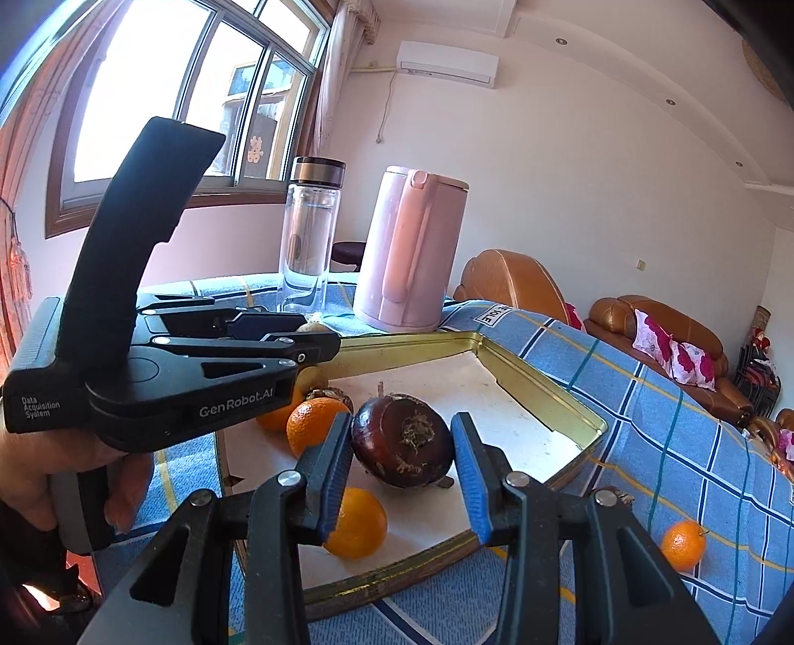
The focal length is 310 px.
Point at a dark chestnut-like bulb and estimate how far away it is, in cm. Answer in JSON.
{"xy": [401, 437], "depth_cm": 10.3}
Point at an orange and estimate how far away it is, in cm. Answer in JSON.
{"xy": [362, 527], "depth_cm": 12.4}
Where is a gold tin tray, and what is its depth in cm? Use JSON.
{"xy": [362, 354], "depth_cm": 28.9}
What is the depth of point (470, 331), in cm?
34.7
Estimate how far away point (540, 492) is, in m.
0.068
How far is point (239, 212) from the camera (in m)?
1.339
